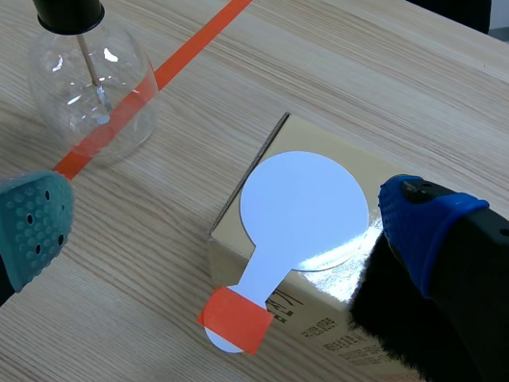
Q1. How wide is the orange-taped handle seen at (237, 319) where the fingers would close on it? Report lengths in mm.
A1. 21 mm

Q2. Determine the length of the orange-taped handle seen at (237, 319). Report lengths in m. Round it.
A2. 0.03 m

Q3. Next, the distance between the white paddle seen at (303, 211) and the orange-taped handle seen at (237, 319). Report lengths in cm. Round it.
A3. 7 cm

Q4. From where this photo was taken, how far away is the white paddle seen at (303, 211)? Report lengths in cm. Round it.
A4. 20 cm

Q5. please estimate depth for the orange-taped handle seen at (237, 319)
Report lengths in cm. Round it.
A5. 17 cm

